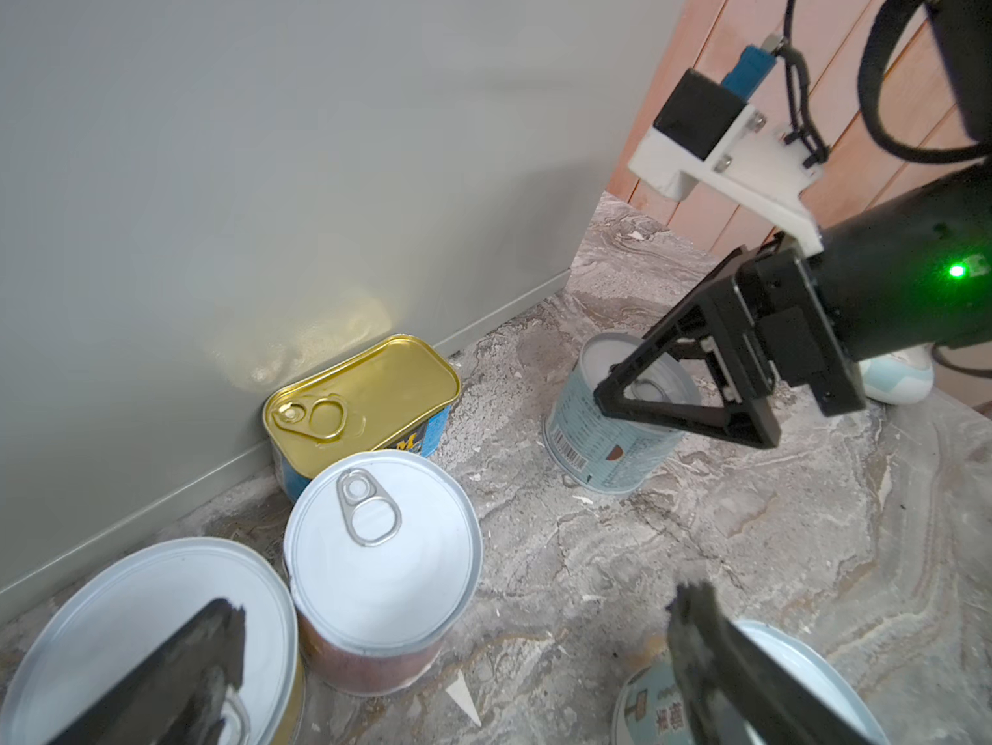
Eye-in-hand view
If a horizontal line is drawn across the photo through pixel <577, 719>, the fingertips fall above it.
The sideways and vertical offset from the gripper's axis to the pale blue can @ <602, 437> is 0.090 metres to the right and 0.060 metres down.
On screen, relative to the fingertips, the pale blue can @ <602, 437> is higher.
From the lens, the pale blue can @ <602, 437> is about 0.252 metres away.
